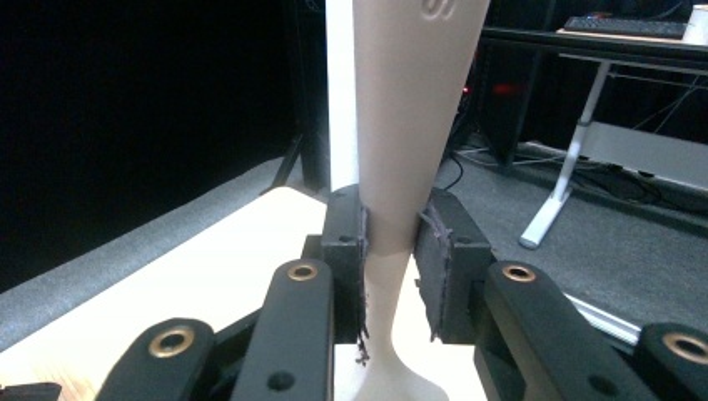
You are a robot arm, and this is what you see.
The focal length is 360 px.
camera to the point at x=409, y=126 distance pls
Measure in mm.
72mm
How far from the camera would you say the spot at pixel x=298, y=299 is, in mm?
65mm
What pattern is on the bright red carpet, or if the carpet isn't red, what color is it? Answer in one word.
Gray
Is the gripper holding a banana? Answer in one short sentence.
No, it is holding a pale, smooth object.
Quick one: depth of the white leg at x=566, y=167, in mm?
1446mm
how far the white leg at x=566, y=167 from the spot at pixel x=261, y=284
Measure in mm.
1393mm
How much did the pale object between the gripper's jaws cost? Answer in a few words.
Can't tell from the photo.
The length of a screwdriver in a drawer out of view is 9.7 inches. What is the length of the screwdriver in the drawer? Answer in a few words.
9.7 inches
